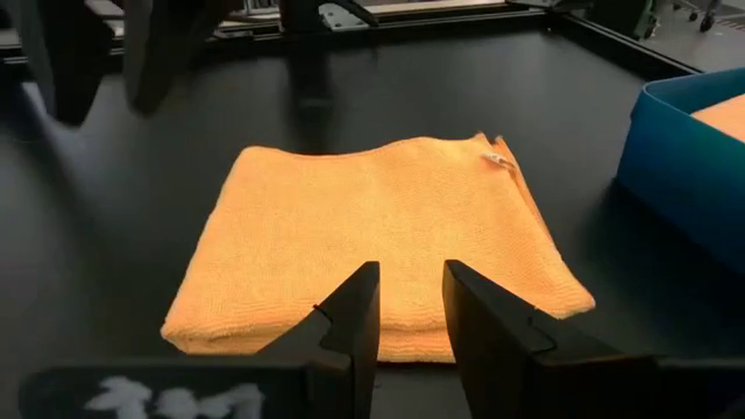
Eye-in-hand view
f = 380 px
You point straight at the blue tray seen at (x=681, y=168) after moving 0.169m right and 0.003m up.
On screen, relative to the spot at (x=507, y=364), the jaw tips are higher.
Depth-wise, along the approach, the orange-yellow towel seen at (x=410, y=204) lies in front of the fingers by 0.129m.
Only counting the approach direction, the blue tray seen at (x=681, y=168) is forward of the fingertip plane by 0.119m.
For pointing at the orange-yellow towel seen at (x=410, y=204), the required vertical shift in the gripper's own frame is down.
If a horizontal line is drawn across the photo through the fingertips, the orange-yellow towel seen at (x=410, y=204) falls above it.
